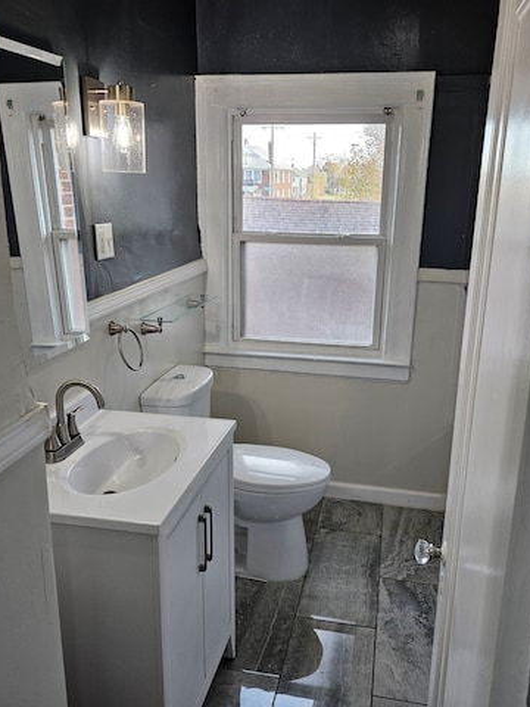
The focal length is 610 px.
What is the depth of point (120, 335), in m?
2.00
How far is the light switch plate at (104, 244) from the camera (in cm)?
188.4
